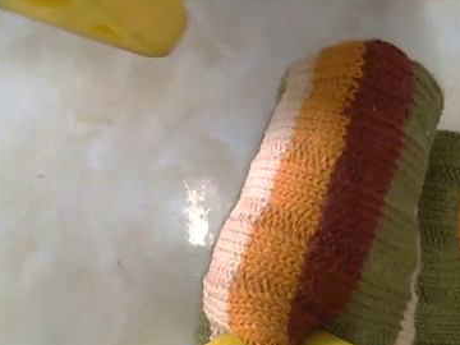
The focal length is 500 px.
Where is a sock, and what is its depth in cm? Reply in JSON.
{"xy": [316, 253], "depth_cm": 8.6}
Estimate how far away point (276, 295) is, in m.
0.085
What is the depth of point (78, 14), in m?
0.092
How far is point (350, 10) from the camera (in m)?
0.136
